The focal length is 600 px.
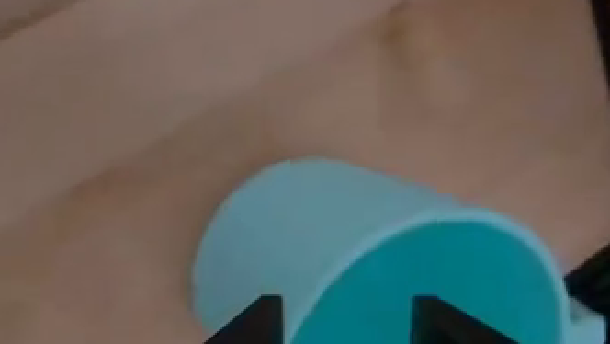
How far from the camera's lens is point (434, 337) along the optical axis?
88 millimetres

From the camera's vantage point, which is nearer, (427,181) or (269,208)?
(269,208)

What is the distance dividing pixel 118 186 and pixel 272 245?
5.7cm

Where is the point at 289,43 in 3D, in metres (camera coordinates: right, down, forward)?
(-0.005, -0.040, 0.194)

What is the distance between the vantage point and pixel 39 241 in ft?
0.569

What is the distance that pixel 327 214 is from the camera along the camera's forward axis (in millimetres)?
151

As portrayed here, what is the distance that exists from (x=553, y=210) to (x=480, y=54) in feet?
0.259

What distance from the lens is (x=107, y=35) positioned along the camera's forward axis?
17.1cm

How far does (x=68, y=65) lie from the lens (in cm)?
16.8

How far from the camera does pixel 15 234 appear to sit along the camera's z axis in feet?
0.559

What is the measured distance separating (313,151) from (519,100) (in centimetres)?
8.9

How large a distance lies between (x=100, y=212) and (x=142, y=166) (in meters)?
0.019

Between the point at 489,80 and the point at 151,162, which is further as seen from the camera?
the point at 489,80

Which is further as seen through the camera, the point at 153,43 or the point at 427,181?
the point at 427,181

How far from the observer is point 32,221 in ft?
0.563

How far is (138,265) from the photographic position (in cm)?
18.7

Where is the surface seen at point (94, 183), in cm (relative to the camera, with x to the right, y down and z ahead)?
(-6.3, 0.4, 17.7)

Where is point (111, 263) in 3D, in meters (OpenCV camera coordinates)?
(-0.061, 0.029, 0.183)

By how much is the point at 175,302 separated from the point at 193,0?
0.312ft

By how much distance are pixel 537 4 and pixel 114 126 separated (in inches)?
6.33

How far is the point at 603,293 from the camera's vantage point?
0.261 metres
